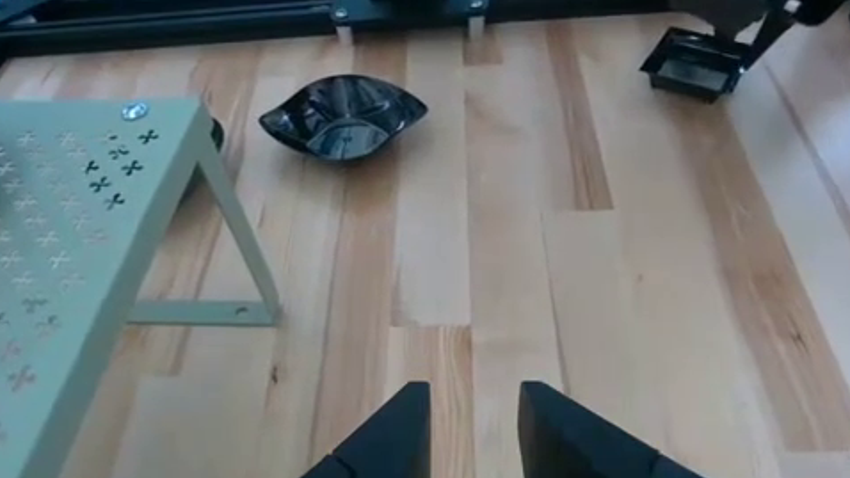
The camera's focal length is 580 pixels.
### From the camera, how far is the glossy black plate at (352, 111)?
38.7 cm

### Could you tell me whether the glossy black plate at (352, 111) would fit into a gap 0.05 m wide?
nope

